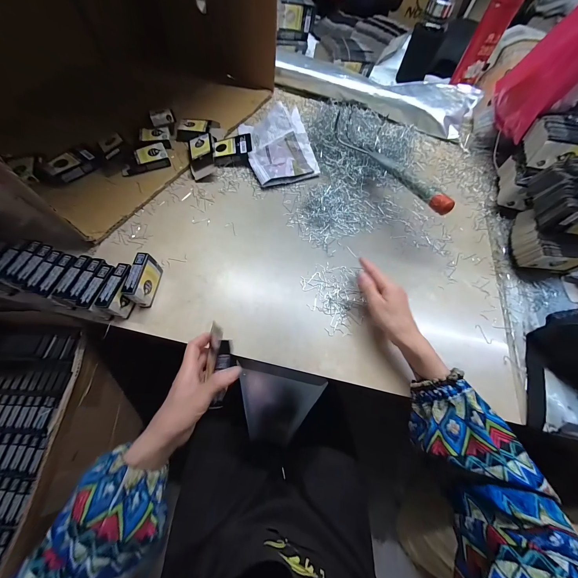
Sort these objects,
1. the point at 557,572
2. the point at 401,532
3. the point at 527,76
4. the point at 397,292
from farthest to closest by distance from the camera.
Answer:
1. the point at 401,532
2. the point at 527,76
3. the point at 397,292
4. the point at 557,572

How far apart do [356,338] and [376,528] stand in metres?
0.908

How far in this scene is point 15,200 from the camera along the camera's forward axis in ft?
1.549

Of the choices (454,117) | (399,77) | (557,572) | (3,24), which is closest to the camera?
(557,572)

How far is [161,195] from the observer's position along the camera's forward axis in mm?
516

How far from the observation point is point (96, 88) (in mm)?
553

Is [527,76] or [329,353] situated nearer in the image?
[329,353]

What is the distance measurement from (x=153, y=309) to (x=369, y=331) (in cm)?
36.5

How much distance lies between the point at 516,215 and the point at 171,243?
712mm

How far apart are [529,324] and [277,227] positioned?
0.484 meters

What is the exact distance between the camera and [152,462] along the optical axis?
0.280 meters

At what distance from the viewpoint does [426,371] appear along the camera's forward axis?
1.045 ft

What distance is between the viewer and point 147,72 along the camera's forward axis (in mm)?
636

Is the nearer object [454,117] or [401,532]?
[454,117]

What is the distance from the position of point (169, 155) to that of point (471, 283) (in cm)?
67.6

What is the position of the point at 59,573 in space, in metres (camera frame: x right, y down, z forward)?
(-0.218, 0.271, 0.234)

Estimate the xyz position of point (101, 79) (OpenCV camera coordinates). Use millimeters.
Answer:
(-423, -474, 555)

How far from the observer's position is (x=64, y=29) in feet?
1.551

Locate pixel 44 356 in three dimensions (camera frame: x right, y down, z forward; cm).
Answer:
(-56.2, 15.5, 56.5)

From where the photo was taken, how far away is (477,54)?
2.060ft

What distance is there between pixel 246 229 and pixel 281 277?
0.128 metres

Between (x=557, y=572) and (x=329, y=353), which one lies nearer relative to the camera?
(x=557, y=572)

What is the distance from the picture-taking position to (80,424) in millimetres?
406
